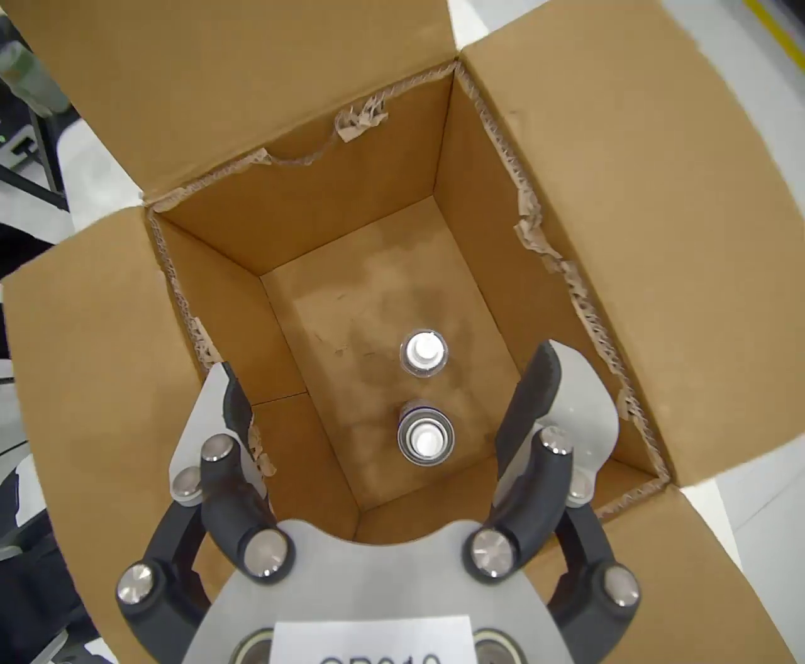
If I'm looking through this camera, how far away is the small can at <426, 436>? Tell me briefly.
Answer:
In camera coordinates, the small can at <426, 436> has a depth of 22.6 cm.
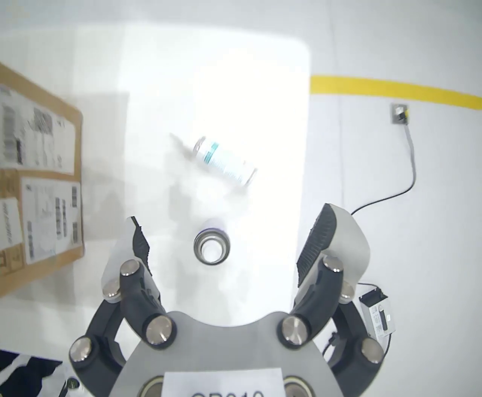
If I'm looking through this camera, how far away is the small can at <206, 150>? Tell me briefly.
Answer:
In camera coordinates, the small can at <206, 150> has a depth of 25.5 cm.
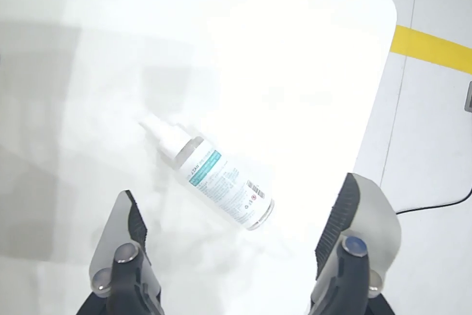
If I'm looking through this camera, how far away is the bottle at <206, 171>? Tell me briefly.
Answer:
In camera coordinates, the bottle at <206, 171> has a depth of 20.0 cm.
